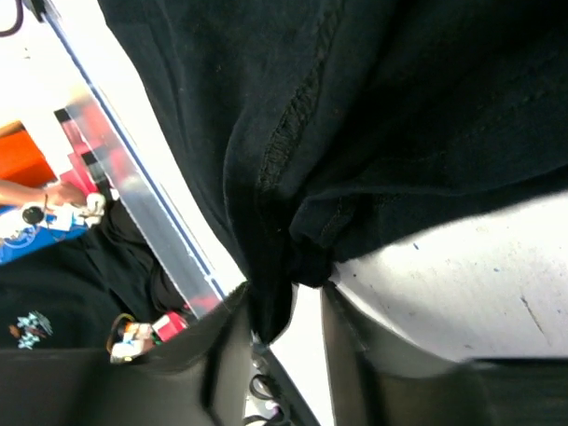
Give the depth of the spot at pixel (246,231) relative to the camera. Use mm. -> 121
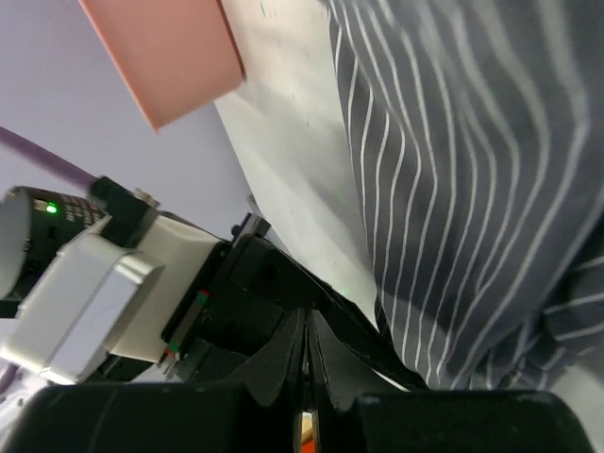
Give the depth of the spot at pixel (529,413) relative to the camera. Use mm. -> 32
